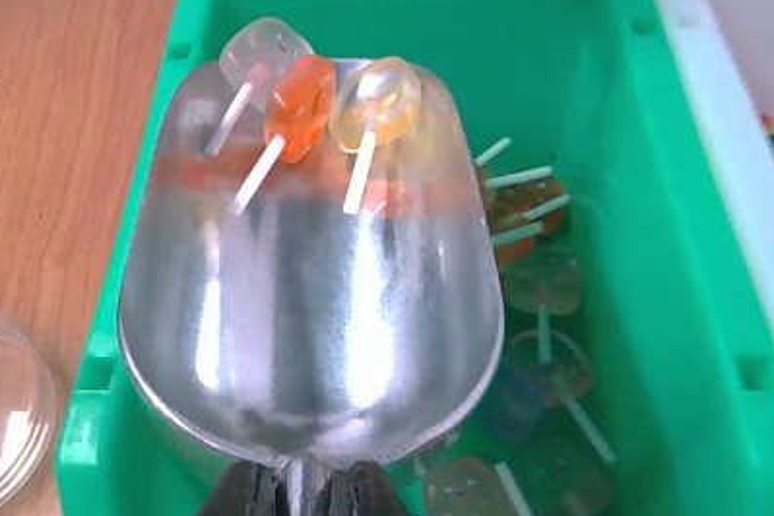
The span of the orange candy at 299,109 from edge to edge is 1.3 cm.
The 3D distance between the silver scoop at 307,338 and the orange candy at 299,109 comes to 5.4 cm.
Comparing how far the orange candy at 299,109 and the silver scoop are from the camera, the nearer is the silver scoop.
